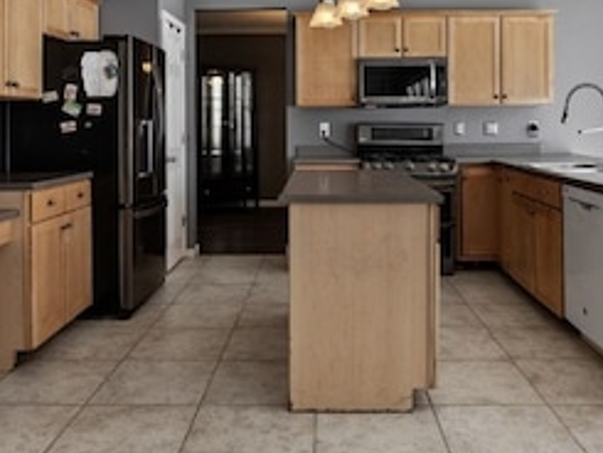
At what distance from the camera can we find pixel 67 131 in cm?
392

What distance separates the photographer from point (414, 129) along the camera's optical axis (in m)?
5.51

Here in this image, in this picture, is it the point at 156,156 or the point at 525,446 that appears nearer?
the point at 525,446

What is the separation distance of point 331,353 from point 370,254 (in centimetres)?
45

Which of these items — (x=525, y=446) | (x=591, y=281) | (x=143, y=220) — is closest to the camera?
(x=525, y=446)

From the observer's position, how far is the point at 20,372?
329 cm

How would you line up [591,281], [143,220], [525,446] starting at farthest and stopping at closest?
[143,220] → [591,281] → [525,446]

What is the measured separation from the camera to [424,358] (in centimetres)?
279

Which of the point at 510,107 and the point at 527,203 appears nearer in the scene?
the point at 527,203

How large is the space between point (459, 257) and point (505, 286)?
1.64 feet

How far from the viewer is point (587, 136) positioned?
5.70m

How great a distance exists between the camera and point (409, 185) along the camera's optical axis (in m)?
3.04

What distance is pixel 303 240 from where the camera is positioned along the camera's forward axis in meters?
2.72

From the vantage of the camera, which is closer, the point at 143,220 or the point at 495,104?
the point at 143,220

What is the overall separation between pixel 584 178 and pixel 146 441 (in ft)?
8.13

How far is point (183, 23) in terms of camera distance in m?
5.51

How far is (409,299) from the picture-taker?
2745mm

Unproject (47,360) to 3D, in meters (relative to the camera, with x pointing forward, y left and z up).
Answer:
(3.44, 1.30, -0.65)

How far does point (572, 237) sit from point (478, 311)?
0.89 metres

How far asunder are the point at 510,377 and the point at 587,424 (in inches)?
19.4

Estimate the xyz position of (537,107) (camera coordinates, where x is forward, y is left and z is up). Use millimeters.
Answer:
(5661, -2174, 1125)

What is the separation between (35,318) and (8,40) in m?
1.49

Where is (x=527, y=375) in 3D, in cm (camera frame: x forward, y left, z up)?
(318, -109, -68)
